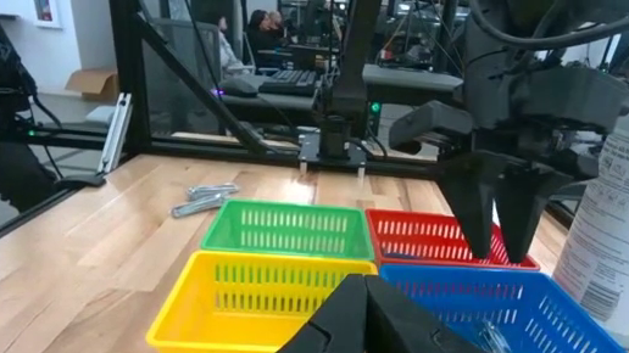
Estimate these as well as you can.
In terms of the image's left and right, which way does the blue tray at (558, 341) go to reach the green tray at (257, 227)? -> left
Judging by the photo, is the yellow tray at (244, 298) more to the left or more to the right than the blue tray at (558, 341)? -> left
